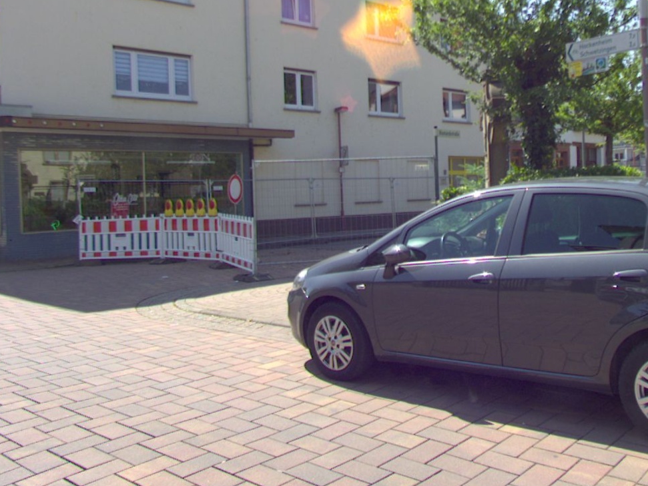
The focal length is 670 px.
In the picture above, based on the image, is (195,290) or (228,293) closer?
(228,293)

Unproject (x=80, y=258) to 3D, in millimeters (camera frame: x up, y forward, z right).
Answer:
(-306, 16180, -5587)

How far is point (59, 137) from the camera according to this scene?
58.8 feet

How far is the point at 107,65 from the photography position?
18659mm

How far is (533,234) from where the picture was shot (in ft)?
13.7

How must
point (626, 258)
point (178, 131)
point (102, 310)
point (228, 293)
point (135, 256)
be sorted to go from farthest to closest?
point (178, 131)
point (135, 256)
point (228, 293)
point (102, 310)
point (626, 258)

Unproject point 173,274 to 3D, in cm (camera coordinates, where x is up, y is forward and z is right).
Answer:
(-57, 1337, -287)

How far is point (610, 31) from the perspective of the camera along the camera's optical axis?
628 cm

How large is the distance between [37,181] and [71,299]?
1645 cm

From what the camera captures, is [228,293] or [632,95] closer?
[228,293]

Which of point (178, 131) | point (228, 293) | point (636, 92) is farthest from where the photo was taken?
point (178, 131)

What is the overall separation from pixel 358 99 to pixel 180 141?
7.27 m

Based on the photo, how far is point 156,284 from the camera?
12.1 meters

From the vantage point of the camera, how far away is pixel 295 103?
26.3 metres

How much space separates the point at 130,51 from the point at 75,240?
533 cm

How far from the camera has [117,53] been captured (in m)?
18.9

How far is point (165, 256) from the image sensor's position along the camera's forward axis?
15615 millimetres

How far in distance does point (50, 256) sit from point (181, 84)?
6.19 m

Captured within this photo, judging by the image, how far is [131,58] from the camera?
19.2 meters

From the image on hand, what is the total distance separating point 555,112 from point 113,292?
289 inches

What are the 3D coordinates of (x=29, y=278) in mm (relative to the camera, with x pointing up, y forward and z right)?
(-628, 13424, -5572)

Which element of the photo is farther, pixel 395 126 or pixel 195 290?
pixel 395 126

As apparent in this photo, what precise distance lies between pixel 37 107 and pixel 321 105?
362 inches
